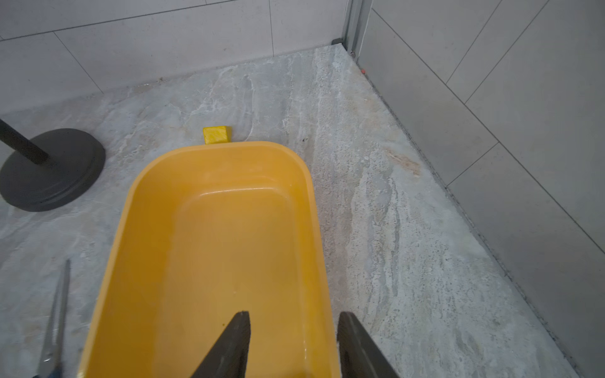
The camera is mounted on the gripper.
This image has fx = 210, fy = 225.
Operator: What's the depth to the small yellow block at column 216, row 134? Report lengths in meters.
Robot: It's about 0.277 metres away.
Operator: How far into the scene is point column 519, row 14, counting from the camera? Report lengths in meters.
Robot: 0.196 metres or so.
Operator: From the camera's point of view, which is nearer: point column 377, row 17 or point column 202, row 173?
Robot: Point column 202, row 173.
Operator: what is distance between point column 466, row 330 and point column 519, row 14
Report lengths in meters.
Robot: It's about 0.277 metres.
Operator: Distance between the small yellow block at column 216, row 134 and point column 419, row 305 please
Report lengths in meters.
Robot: Approximately 0.291 metres.
